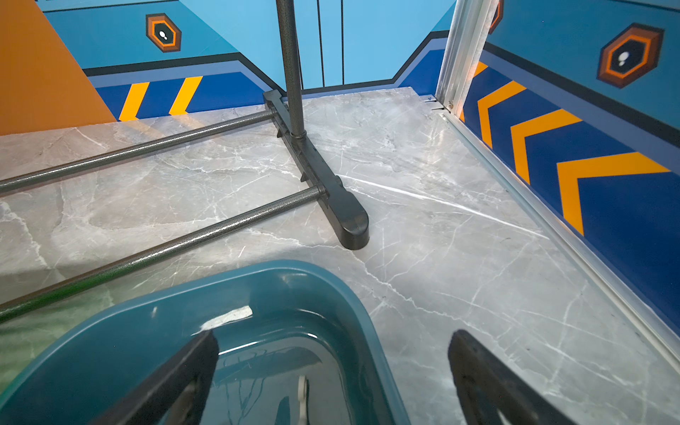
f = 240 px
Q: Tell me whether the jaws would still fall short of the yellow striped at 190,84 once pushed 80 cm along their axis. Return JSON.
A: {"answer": false}
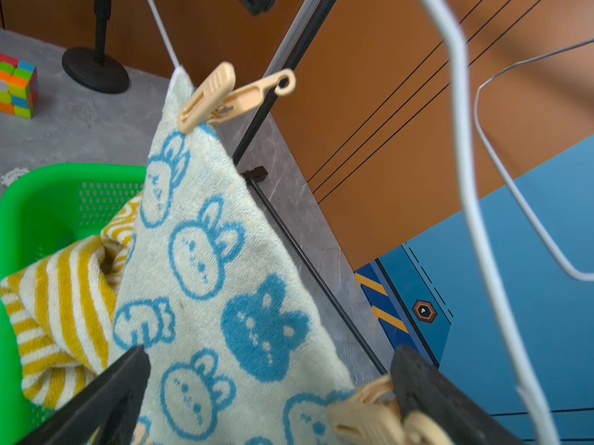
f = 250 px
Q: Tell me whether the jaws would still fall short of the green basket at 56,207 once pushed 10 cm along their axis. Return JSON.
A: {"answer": true}
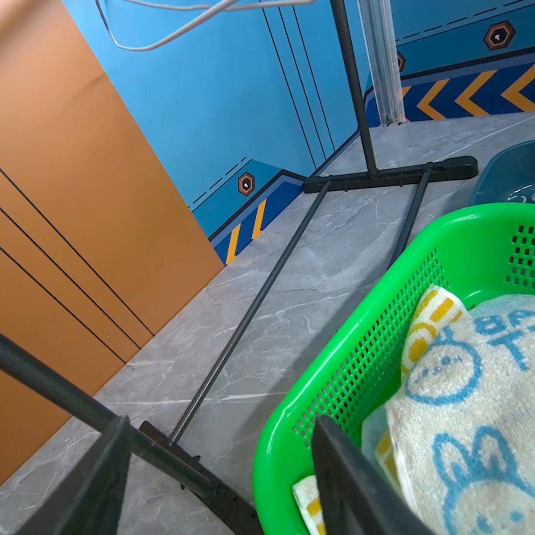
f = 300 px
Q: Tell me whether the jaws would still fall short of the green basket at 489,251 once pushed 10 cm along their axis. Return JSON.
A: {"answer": true}
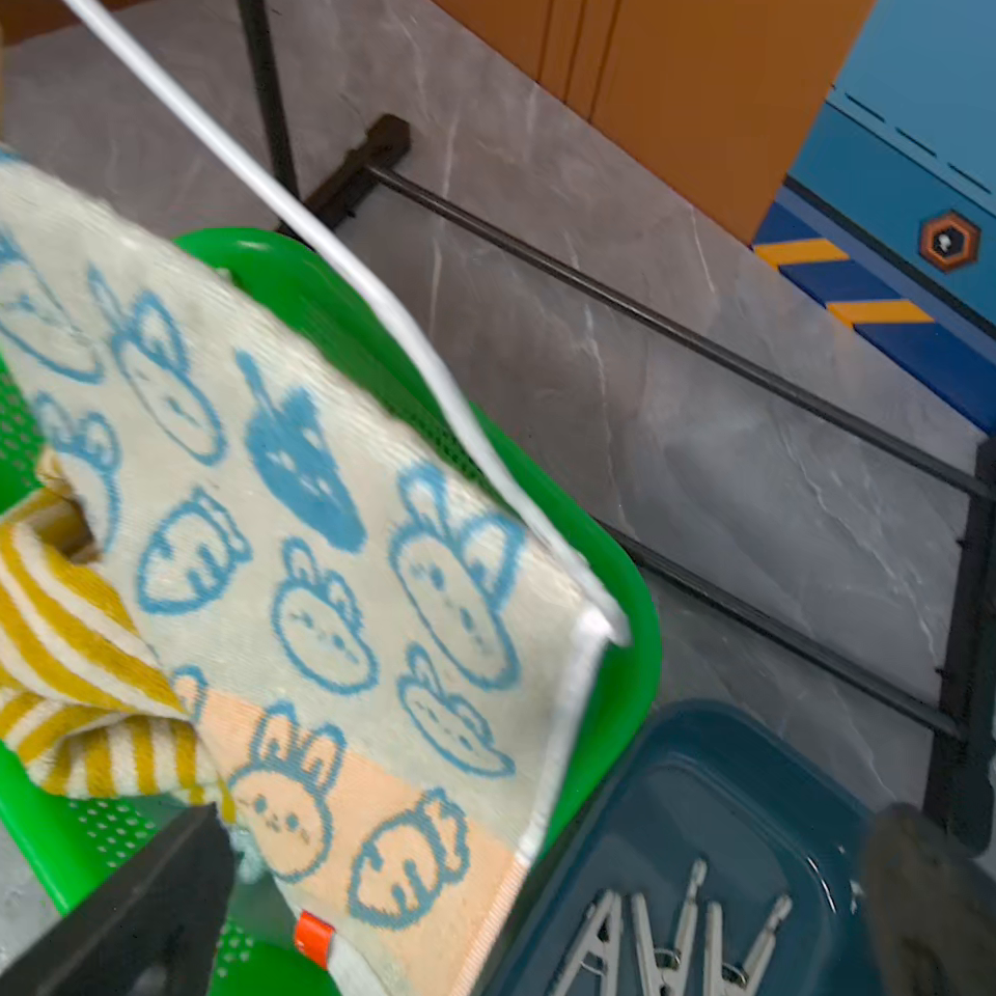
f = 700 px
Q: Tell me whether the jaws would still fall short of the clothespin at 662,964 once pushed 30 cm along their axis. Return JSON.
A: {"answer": false}
